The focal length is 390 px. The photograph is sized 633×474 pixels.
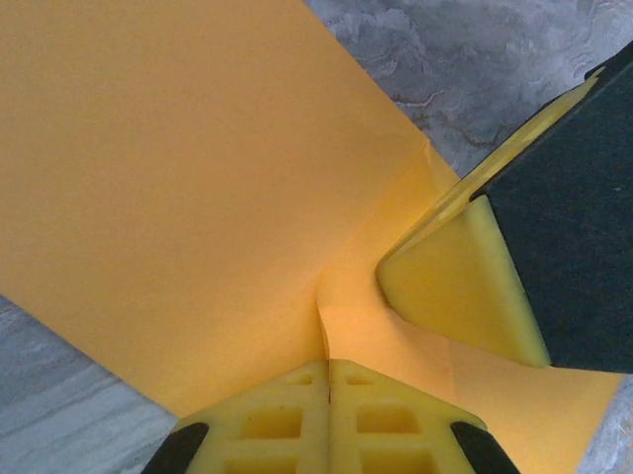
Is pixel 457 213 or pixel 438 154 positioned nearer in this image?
pixel 457 213

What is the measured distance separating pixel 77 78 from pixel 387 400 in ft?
0.29

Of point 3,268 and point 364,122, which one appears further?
point 364,122

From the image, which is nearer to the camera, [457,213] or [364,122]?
[457,213]

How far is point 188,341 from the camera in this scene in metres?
0.08

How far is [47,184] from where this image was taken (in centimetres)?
7.6

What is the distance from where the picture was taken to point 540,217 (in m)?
0.07

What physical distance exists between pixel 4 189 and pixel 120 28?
0.04 metres

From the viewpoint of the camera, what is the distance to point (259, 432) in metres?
0.07

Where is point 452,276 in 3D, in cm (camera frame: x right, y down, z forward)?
(2.7, 0.8, 8.0)

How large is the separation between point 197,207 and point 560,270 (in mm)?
74

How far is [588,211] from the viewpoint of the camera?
65 millimetres

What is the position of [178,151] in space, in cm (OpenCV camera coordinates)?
(-3.2, -1.9, 8.7)

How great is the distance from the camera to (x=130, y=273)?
8.1cm

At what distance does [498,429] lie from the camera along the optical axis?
11.6 cm

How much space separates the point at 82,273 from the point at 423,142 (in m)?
0.10

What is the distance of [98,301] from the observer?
3.06 inches

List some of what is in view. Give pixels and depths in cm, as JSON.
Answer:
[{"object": "paper", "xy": [177, 168], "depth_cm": 8.7}]
